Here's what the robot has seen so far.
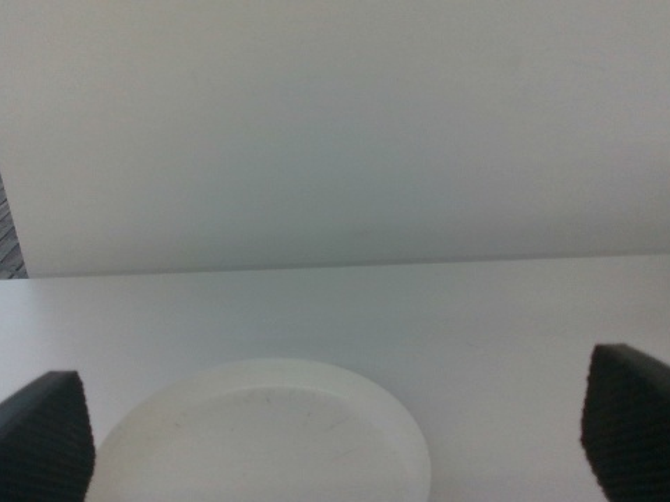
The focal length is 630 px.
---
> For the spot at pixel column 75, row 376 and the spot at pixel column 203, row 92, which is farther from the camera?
spot at pixel column 203, row 92
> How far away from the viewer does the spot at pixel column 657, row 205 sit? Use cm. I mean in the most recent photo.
63.5
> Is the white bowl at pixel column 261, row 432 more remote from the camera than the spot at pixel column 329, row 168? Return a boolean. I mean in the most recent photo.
False
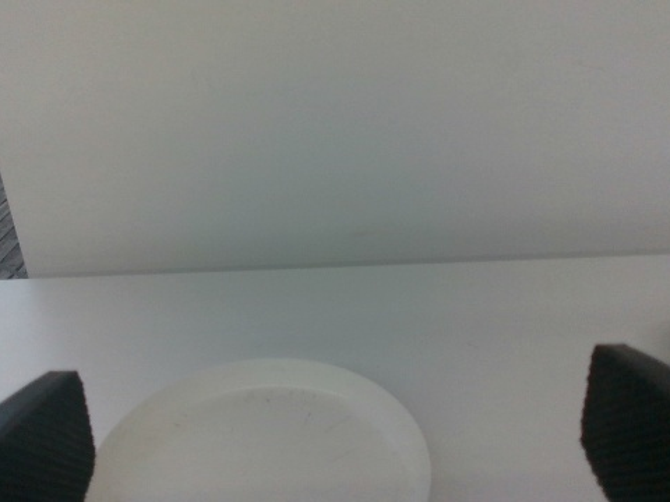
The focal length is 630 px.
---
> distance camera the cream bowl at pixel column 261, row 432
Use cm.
38.4
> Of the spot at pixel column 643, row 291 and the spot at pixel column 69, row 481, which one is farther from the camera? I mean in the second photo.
spot at pixel column 643, row 291
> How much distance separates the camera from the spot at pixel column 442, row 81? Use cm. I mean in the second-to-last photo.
56.9
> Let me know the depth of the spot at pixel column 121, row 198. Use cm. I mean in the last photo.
59.8
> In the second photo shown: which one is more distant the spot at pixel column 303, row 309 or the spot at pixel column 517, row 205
spot at pixel column 517, row 205
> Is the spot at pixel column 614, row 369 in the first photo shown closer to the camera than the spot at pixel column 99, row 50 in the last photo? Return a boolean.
True
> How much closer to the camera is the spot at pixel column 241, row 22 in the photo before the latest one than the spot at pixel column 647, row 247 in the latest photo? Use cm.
11.9
